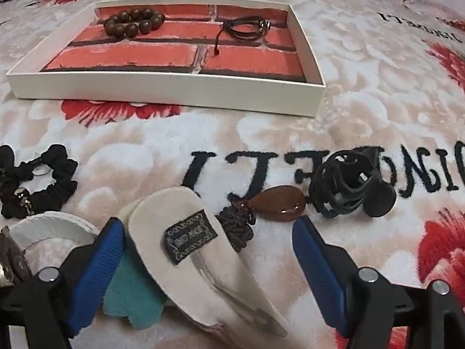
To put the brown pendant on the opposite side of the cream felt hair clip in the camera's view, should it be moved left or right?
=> left
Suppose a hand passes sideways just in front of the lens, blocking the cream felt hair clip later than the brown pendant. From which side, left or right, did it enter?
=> right
